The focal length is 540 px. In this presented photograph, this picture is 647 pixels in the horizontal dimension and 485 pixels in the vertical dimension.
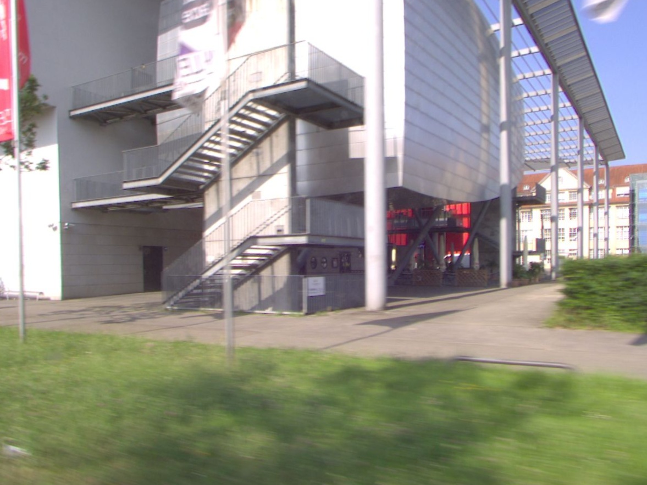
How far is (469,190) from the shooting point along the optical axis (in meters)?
26.4

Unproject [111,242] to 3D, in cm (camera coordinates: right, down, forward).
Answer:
(-1041, 2, 2655)

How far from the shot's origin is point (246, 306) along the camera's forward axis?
18613 millimetres

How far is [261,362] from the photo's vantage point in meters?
7.63

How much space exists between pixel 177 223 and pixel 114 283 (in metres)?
5.19

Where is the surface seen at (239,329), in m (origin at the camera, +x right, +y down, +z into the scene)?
(-1.93, 1.93, 12.30)

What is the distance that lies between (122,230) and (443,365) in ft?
77.3

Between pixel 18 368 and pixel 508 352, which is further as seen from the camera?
pixel 508 352

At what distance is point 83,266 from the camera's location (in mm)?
25216

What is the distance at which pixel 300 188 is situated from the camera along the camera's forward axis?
22155 millimetres

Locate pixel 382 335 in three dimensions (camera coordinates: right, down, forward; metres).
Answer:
(1.23, 1.84, 11.02)

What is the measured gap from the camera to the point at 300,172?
22.2 meters

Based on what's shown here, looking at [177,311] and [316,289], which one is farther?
[177,311]

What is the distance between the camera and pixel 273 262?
1807 centimetres

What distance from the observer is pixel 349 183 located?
21046mm

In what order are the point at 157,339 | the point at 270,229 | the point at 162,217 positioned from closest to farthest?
the point at 157,339, the point at 270,229, the point at 162,217

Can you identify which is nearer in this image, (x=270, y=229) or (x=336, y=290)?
(x=336, y=290)

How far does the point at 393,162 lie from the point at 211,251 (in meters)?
7.37

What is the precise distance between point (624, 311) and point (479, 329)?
278 cm

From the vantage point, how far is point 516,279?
31033 mm

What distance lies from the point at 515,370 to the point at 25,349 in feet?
23.2

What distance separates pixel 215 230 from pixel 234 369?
415 inches

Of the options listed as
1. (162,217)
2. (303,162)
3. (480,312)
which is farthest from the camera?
(162,217)
